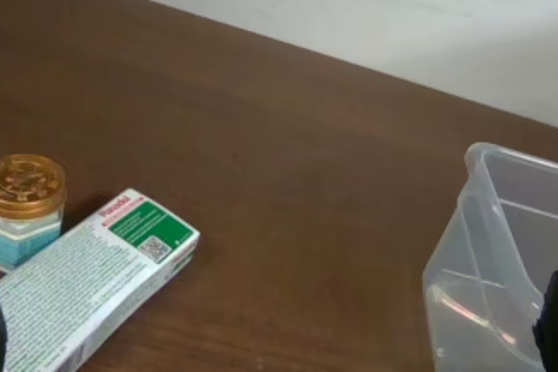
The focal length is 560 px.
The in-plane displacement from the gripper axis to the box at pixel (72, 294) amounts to 9.1 centimeters to the left and 11.2 centimeters down.
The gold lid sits 21.0 centimeters from the gripper's fingertips.
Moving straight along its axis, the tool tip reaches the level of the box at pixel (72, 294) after 11.5 centimeters.
